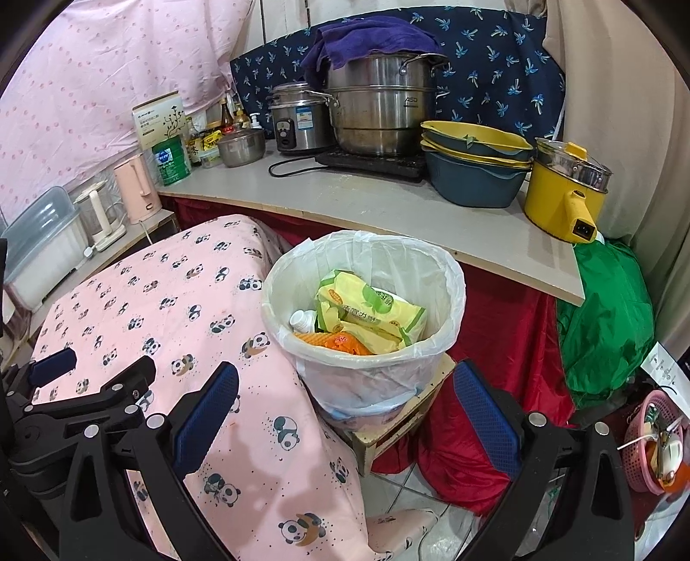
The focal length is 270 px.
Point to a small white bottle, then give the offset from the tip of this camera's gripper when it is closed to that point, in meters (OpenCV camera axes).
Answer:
(301, 320), offset (-0.068, 0.009, 0.261)

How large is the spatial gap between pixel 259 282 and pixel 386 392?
232mm

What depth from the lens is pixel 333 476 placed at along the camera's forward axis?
191 millimetres

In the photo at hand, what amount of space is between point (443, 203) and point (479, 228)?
0.10 m

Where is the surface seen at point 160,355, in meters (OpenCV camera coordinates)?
(-0.249, 0.087, 0.286)

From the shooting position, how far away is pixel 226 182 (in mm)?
696

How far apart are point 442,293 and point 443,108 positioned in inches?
29.55

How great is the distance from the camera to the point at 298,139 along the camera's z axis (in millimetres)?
748

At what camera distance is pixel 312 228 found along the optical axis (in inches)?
21.36

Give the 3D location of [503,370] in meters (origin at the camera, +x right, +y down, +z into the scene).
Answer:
(0.345, 0.177, 0.498)

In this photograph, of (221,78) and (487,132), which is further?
(221,78)

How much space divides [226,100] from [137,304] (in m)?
1.10

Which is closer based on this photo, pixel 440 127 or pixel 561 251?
pixel 561 251

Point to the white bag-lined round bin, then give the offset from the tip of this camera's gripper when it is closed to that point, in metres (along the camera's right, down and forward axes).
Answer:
[449, 276], offset (0.134, -0.054, 0.206)

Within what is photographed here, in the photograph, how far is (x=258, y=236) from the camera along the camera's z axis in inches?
19.82

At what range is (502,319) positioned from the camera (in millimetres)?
471

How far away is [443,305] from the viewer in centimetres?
34.8

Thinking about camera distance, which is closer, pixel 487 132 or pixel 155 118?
pixel 487 132

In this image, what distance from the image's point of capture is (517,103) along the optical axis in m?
0.48
